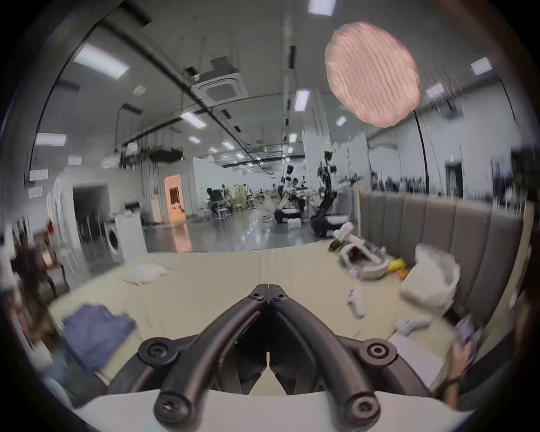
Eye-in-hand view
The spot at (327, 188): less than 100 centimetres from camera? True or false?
false
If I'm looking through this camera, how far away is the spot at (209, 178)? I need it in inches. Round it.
282
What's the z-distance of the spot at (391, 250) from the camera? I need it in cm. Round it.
72
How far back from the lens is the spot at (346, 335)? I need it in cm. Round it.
35
